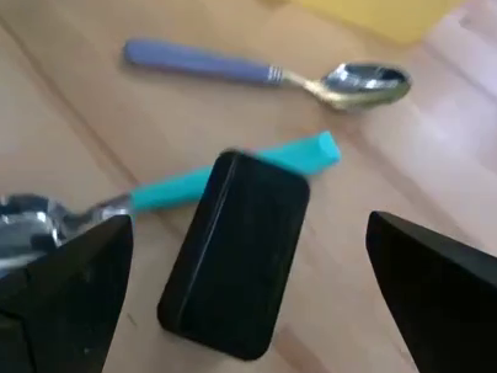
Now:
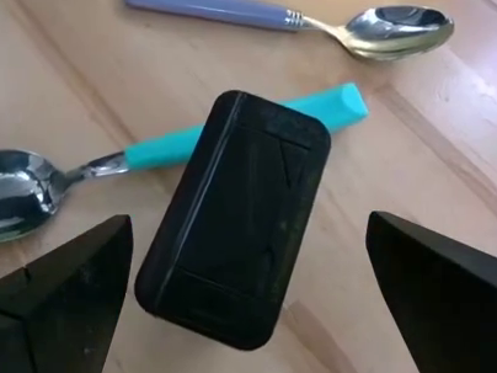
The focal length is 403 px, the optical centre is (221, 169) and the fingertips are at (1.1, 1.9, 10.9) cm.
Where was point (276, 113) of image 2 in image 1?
[267, 169]
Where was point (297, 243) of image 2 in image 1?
[286, 273]
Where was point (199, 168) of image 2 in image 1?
[207, 214]
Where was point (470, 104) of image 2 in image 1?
[428, 148]
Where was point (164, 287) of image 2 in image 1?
[181, 311]
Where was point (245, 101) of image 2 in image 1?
[240, 160]
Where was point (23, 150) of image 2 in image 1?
[40, 194]
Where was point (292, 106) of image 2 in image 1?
[278, 158]
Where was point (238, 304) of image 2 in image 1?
[241, 323]
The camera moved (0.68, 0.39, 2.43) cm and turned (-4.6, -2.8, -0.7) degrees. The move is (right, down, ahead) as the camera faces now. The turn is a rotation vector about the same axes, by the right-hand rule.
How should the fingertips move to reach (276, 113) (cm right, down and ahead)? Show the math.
In image 1: (267, 169)
Lens distortion: small
Without the rotation = (267, 169) rotated by (4.6, 2.8, 0.7) degrees = (287, 137)
Shift in y = 137 − 113 = 24 px
Pixels from centre = 137 − 169 = -32 px
Depth = (focal length × move down − pixels from centre × move ahead) / shift = (403 × 0.39 − (-32) × 2.43) / 24 = (157.17 − (-77.76)) / 24 = 234.93 / 24 = 9.8 cm
Right of the camera = (x − centre x) × depth / focal length = (276 − 221) × 9.8 / 403 = 1.3 cm
Down from the camera = (y − centre y) × depth / focal length = (113 − 169) × 9.8 / 403 = -1.4 cm
From the fingertips = (right, down, depth) − fingertips = (1.3, -1.4, 9.8) − (1.1, 1.9, 10.9) = (0.2, -3.3, -1.1) cm
Is that point where the fingertips would close? no
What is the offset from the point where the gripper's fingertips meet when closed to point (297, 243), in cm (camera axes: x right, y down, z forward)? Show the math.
In image 1: (286, 273)
Lens distortion: small
Without the rotation = (286, 273) rotated by (4.6, 2.8, 0.7) degrees = (304, 241)
Shift in x = 304 − 297 = 7 px, too small to triangulate
Depth by eye ≈ 9.9 cm
Right of the camera = (x − centre x) × depth / focal length = (297 − 221) × 9.9 / 403 = 1.9 cm
Down from the camera = (y − centre y) × depth / focal length = (243 − 169) × 9.9 / 403 = 1.8 cm
From the fingertips = (right, down, depth) − fingertips = (1.9, 1.8, 9.9) − (1.1, 1.9, 10.9) = (0.8, -0.1, -1.0) cm
Is that point where the fingertips would close? yes
